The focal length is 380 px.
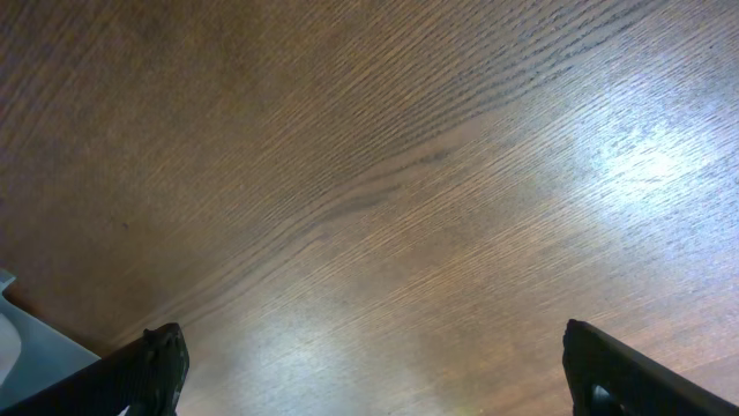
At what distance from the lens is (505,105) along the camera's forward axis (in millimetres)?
206

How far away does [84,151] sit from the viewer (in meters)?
0.236

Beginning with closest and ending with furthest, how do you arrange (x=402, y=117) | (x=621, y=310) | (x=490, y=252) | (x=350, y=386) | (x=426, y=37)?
(x=426, y=37) < (x=402, y=117) < (x=490, y=252) < (x=621, y=310) < (x=350, y=386)

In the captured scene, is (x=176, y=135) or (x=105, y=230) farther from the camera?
(x=105, y=230)

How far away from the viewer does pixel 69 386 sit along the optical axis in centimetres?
6.7

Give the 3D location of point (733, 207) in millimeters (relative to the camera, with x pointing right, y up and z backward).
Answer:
(227, -1, -229)

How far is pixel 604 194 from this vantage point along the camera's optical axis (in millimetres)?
230

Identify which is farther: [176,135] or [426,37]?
[176,135]

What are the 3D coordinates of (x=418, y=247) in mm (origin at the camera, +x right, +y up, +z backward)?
(36, -28, -258)

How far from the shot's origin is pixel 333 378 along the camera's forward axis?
338 mm

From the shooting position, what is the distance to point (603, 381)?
0.245 feet

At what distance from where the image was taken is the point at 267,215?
0.252m

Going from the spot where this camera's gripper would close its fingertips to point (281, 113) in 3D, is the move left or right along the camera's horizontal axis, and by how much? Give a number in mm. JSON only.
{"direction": "left", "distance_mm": 49}

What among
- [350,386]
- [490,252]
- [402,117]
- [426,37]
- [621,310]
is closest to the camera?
[426,37]

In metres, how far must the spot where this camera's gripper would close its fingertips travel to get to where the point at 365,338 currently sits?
0.226

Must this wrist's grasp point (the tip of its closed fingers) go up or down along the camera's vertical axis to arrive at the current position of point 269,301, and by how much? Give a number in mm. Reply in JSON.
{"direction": "down", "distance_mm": 39}

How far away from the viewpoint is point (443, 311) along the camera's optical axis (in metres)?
0.288

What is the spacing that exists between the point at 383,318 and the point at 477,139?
0.158 m

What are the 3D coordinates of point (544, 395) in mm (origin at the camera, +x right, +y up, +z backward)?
(160, -170, -334)

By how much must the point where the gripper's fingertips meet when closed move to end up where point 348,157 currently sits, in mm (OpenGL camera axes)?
(-11, 64, -133)

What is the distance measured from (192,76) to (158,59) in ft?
0.063

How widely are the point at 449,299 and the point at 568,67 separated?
17.2 centimetres

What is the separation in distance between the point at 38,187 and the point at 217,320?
0.515 feet

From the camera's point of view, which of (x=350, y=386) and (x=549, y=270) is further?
(x=350, y=386)

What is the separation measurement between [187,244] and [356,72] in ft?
0.566

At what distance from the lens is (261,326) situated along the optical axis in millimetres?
308

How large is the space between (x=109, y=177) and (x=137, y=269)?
79 mm
